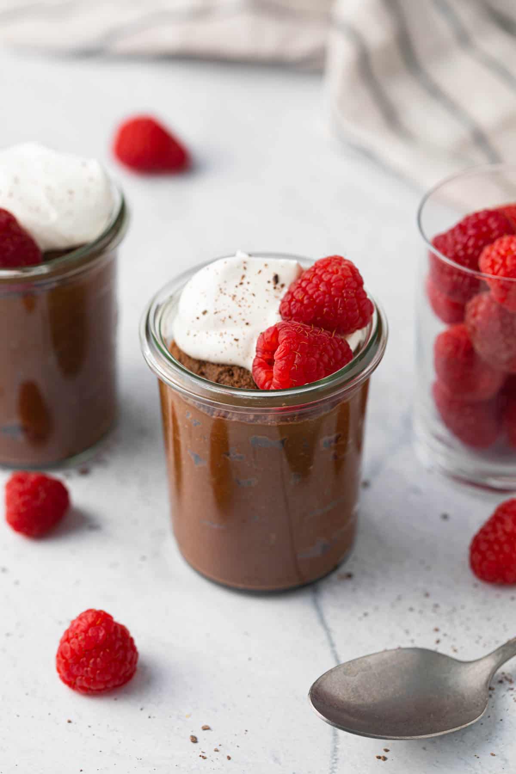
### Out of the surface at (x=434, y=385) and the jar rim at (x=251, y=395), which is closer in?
The jar rim at (x=251, y=395)

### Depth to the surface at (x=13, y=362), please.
47.4 cm

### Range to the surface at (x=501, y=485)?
49.3 cm

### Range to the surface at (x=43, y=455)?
50.0 cm

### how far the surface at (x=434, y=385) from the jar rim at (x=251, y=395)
10.9 cm

